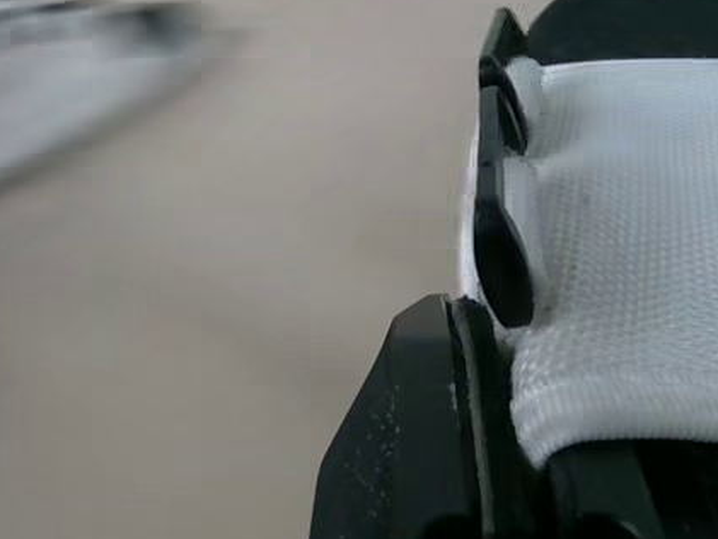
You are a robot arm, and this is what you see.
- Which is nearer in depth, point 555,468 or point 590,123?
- point 555,468
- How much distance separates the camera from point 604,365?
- roughly 6.4cm
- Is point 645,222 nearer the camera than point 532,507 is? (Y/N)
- N
